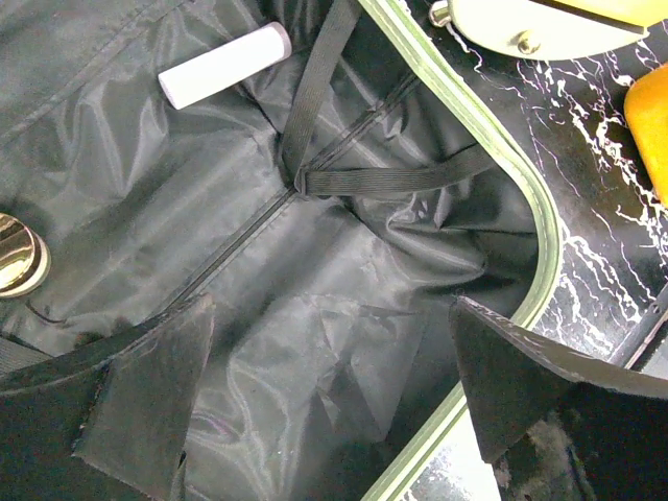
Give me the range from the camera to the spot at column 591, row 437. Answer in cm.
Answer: 6.9
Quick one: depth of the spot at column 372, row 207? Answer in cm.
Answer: 37.1
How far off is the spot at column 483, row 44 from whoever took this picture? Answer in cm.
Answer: 42.0
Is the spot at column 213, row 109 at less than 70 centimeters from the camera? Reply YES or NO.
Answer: YES.
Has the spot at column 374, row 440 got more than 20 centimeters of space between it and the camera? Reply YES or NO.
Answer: YES.
